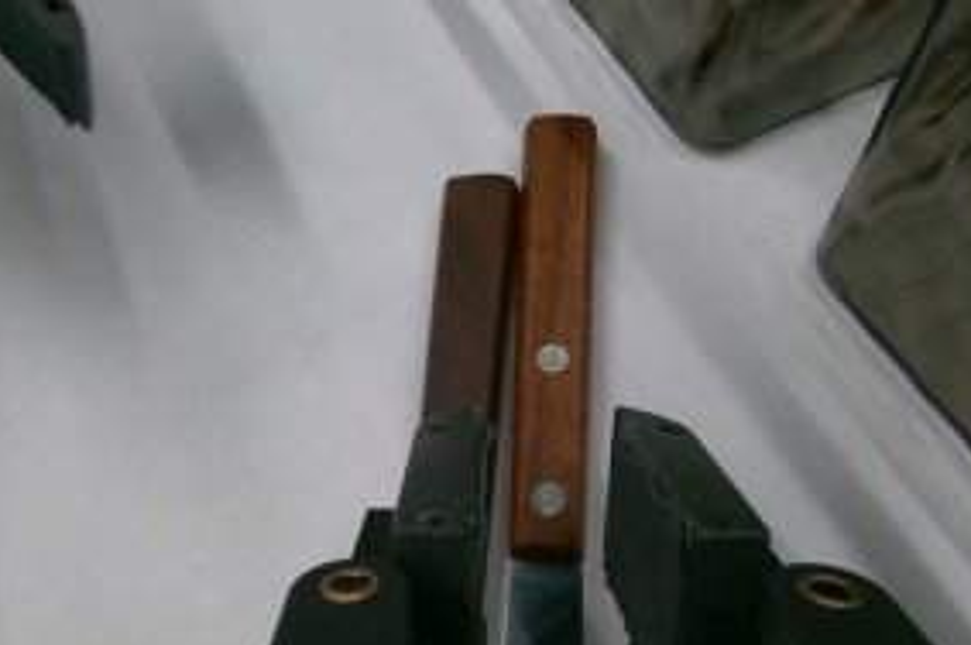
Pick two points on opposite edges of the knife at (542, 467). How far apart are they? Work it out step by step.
Physical size ~ 1.3 cm
Edge pixels: (511, 467), (583, 469)
Apparent size = sqrt((583 - 511)**2 + (469 - 467)**2) = 72 px
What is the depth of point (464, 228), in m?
0.155
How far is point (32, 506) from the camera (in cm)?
15.0
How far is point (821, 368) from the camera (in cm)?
14.5
